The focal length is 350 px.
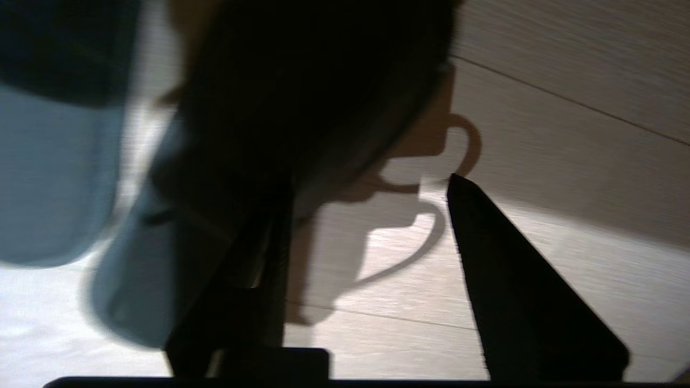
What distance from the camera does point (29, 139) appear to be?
166 millimetres

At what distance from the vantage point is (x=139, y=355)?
10.01 inches

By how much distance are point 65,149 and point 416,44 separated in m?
0.178

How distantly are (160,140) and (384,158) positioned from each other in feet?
0.386

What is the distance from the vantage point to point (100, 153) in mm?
176

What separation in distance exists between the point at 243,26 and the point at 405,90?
0.077 meters

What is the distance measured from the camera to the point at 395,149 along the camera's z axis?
199mm

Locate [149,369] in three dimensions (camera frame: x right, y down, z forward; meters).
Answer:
(-0.147, 0.132, 0.259)

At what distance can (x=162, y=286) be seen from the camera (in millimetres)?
196

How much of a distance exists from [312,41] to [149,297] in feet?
0.545

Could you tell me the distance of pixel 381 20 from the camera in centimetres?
14.8

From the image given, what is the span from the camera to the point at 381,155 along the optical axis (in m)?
0.194

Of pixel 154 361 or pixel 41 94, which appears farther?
pixel 154 361

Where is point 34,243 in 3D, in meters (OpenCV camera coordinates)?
(-0.177, 0.028, 0.196)

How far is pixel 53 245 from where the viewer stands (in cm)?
19.9

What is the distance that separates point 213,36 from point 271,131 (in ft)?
0.159

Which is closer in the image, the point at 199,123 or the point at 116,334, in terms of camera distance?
the point at 199,123

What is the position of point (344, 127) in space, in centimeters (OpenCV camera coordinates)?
(-0.1, -3.2, 16.8)

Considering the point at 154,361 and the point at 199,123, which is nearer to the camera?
the point at 199,123

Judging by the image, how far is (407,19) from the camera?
0.497 feet

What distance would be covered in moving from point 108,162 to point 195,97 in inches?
2.50
